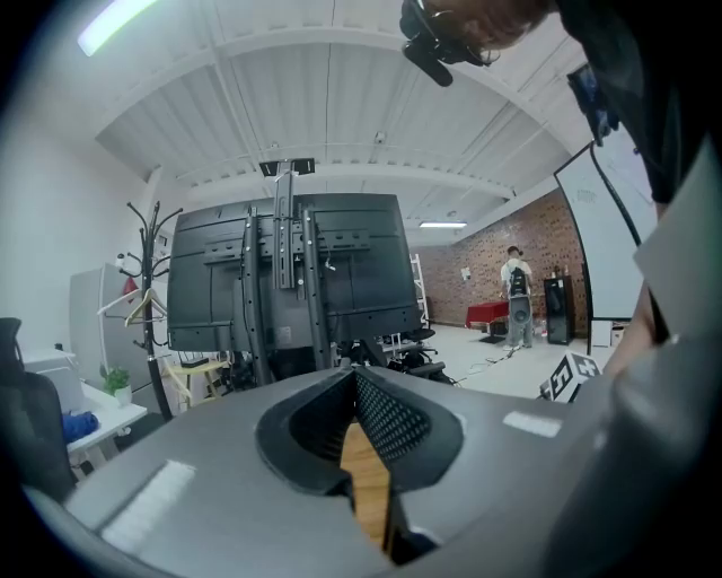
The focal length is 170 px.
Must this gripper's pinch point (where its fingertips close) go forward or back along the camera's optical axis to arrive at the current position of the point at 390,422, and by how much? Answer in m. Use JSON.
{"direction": "back", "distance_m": 0.039}

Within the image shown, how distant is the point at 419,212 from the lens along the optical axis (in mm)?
3193

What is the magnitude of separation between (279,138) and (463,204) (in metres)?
3.247

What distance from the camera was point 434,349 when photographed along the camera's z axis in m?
2.742

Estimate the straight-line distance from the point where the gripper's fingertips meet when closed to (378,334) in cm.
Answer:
53.4

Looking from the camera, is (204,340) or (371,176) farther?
(371,176)

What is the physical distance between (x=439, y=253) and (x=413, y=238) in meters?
1.296

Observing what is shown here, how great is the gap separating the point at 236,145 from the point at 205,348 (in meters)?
1.921

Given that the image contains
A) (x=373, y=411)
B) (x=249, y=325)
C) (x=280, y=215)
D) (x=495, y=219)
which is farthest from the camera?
(x=495, y=219)

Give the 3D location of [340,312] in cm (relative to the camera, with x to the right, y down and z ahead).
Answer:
(-5.9, 10.0, 62.8)

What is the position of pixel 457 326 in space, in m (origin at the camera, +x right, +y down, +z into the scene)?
(2.648, 1.080, 3.987)

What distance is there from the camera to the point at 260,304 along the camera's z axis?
19.32 inches

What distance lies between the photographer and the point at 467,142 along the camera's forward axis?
145.3 centimetres

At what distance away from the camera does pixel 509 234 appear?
8.597ft

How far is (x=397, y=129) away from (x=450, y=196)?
1781mm

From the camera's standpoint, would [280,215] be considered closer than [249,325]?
No

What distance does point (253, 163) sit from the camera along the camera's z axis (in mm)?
1516

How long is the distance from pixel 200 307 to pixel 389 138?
84.93 inches

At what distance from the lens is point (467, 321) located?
294.0 centimetres

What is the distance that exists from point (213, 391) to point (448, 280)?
5.065 m

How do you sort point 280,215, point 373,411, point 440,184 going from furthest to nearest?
1. point 440,184
2. point 280,215
3. point 373,411

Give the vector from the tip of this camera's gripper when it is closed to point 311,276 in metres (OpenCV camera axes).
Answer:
(-0.144, -0.083, 0.405)

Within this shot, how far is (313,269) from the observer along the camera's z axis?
0.518 metres

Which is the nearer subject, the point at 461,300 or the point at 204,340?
the point at 204,340

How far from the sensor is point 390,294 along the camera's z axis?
673 millimetres

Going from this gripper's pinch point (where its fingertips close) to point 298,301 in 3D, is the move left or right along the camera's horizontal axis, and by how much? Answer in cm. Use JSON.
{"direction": "left", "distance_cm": 21.0}

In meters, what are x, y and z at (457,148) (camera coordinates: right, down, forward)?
(1.248, -1.688, 1.565)
